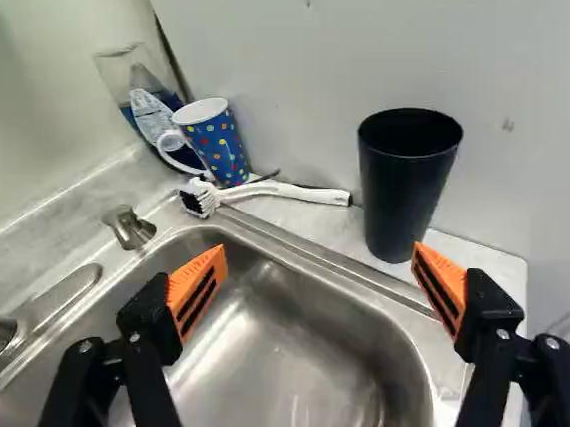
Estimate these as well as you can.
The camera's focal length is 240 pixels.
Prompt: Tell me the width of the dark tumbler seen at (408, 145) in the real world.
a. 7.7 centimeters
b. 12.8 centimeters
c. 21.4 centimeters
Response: a

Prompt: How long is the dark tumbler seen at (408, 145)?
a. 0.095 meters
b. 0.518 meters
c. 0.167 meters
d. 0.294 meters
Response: c

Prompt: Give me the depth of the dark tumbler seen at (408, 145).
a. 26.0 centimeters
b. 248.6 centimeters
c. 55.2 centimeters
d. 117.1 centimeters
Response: a

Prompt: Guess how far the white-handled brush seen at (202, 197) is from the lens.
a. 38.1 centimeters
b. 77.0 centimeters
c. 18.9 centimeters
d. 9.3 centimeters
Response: a

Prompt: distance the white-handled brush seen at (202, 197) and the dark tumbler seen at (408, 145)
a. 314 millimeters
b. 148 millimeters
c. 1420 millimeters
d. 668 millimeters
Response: a

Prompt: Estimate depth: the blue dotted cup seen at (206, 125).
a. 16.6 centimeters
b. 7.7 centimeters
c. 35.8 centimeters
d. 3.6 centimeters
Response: c

